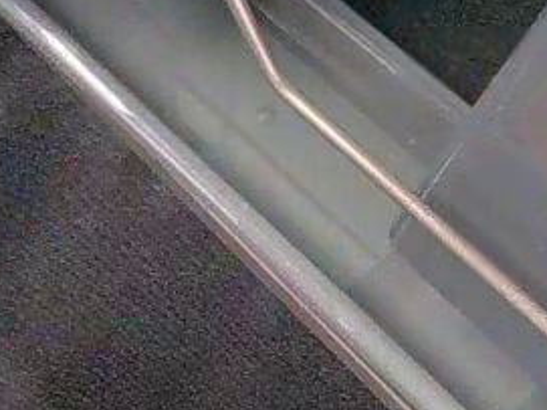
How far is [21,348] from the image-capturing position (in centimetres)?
18.8

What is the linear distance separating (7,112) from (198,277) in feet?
0.232

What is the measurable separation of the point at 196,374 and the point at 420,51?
0.380 feet

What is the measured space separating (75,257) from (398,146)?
3.56 inches

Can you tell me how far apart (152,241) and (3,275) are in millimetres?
39

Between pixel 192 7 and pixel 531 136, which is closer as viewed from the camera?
pixel 531 136

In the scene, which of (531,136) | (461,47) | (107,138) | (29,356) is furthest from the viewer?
(461,47)

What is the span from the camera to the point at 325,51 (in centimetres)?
22.4

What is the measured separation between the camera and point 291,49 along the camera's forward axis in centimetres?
22.3

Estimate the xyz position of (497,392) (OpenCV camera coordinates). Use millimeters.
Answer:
(50, 43, 189)

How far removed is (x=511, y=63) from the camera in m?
0.115

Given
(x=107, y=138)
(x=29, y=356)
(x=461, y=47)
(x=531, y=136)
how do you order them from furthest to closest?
(x=461, y=47), (x=107, y=138), (x=29, y=356), (x=531, y=136)

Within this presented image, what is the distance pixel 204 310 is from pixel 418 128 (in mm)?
76

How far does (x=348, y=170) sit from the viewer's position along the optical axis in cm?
20.8

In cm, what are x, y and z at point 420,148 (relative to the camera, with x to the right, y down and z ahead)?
(3.8, -1.5, 22.1)

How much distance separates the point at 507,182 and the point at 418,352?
7.1 cm

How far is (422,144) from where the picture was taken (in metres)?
0.221

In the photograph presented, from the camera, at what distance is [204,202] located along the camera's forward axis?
0.644 feet

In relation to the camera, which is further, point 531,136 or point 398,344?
point 398,344

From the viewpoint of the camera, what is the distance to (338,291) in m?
0.189

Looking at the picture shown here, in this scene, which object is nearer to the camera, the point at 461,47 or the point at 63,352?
the point at 63,352

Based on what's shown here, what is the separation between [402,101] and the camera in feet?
0.731

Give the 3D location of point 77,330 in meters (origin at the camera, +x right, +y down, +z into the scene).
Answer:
(-0.049, 0.031, 0.192)
